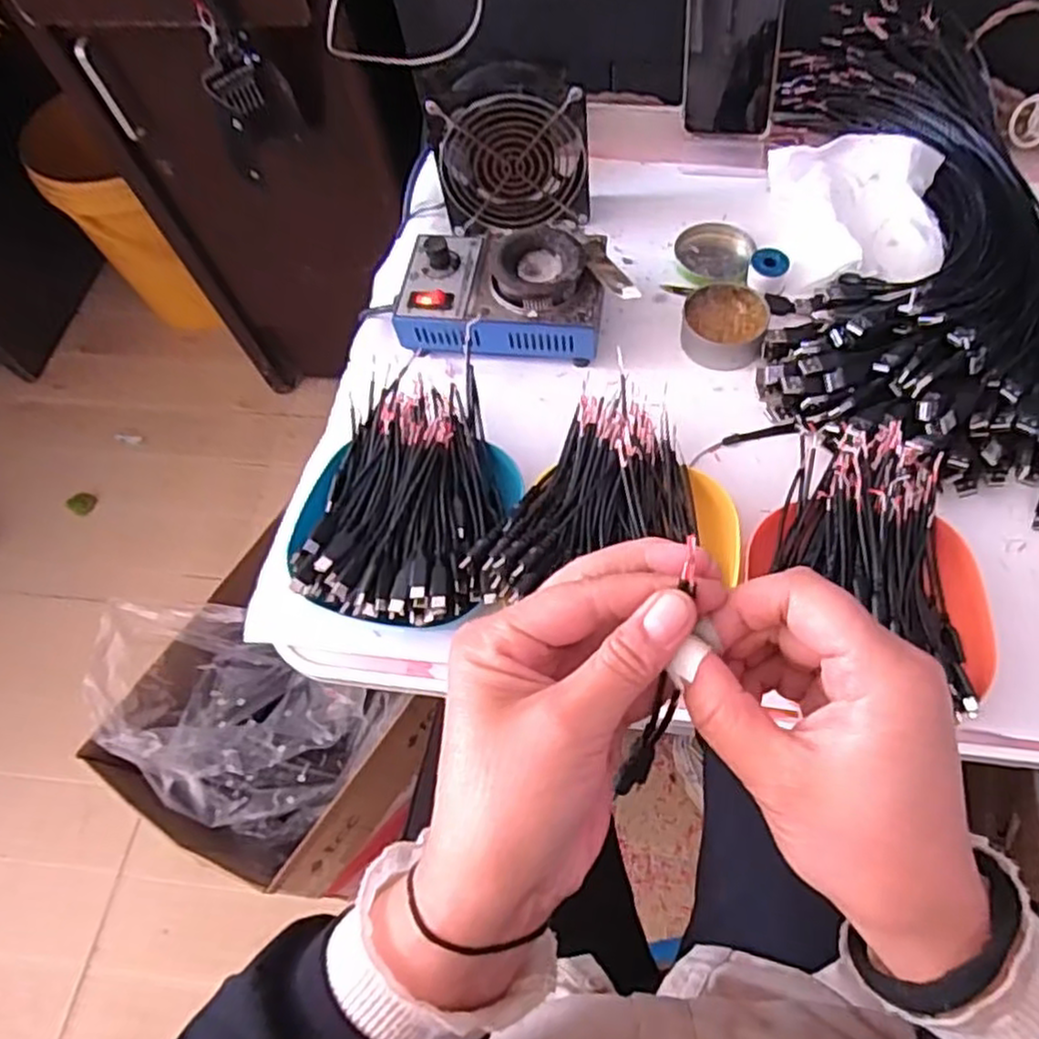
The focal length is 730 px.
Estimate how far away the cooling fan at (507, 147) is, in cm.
57.9
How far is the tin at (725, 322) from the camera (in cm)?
54.9
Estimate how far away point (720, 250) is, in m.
0.595
